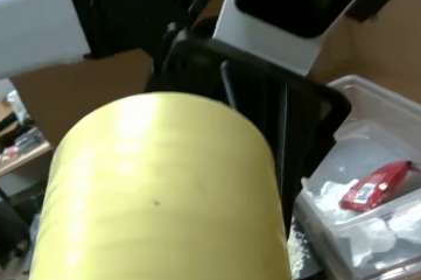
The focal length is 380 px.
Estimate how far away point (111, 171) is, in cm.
8.9
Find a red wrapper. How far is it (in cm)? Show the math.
Position in the image: (377, 186)
Edges: (344, 208), (412, 165)
Size in pixels = √((412 − 344)² + (208 − 165)²) = 80 px
True size ≈ 10.8 cm
Distance from the camera = focal length × true size ÷ size in pixels = 380 × 10.8 ÷ 80 = 51.3 cm
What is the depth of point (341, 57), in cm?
89.6
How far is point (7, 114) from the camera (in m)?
1.931
